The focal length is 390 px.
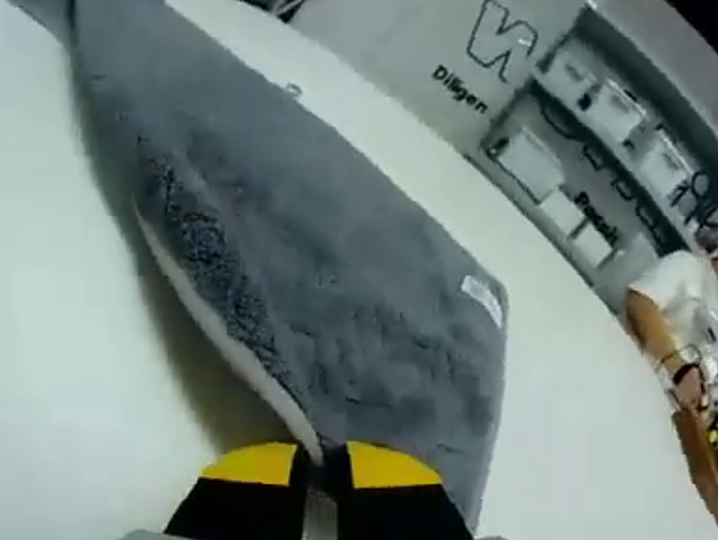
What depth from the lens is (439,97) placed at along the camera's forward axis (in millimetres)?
2532

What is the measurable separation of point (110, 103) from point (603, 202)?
109.12 inches

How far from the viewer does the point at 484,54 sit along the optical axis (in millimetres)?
2310

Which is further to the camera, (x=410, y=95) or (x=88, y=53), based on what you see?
(x=410, y=95)

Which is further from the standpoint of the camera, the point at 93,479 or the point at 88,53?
the point at 88,53

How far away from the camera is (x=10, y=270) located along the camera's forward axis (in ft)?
0.328

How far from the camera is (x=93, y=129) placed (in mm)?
181

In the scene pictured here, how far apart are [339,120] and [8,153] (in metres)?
0.425

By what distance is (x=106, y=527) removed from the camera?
7.3 cm

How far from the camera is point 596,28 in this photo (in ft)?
5.457

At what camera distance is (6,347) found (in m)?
0.084

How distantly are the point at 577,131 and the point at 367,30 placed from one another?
1630mm

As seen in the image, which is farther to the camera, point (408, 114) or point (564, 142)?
point (564, 142)

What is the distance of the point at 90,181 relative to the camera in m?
0.155

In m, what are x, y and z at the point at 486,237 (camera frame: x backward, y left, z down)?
(-0.527, -0.178, -0.044)

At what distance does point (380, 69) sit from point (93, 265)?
2.872m

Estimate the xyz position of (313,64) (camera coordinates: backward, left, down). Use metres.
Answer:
(-0.727, 0.083, -0.422)

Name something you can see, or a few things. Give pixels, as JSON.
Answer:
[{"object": "small white label", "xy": [486, 298]}, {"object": "towel", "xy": [287, 265]}]
